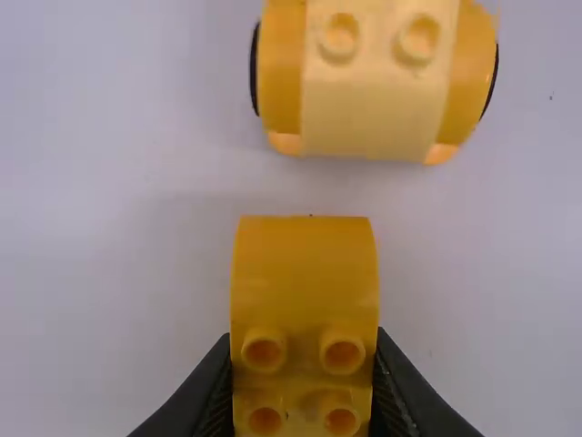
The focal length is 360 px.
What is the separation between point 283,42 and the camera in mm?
81

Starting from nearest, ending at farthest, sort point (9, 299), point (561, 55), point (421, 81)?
point (421, 81), point (561, 55), point (9, 299)

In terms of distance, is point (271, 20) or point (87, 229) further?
point (87, 229)

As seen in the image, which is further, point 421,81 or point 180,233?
point 180,233

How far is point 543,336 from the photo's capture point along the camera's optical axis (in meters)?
0.117

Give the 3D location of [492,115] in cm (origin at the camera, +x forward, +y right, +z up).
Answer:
(10.9, 6.0, 3.3)

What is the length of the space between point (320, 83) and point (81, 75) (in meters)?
0.089

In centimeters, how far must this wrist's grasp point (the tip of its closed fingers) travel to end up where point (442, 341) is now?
5.4

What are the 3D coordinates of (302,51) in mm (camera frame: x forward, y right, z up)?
(78, 1, 37)

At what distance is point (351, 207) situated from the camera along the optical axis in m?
0.116

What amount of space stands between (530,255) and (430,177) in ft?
0.136

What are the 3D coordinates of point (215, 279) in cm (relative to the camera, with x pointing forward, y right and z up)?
(12.2, -2.9, -2.0)

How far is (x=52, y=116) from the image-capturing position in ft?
0.392

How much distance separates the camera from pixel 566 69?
0.349 ft

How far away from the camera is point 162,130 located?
4.62 inches

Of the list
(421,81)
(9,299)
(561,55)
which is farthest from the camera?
(9,299)

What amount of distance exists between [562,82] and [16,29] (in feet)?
0.574

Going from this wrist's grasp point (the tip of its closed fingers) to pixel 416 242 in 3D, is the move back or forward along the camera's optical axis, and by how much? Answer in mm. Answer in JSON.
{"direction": "forward", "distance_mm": 21}

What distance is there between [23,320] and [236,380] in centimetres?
10.1

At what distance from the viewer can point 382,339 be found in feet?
0.275

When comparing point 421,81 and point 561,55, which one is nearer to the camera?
point 421,81

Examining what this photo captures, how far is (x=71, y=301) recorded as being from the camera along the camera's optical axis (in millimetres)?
127

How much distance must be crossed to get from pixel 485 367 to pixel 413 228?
0.177 feet

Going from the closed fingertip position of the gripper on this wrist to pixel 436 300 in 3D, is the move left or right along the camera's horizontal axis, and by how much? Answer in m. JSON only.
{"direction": "right", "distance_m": 0.046}

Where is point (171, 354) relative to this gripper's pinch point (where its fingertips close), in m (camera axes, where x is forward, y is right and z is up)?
(0.032, -0.046, -0.013)

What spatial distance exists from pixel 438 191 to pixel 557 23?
0.196 feet

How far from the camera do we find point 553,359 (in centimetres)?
11.7
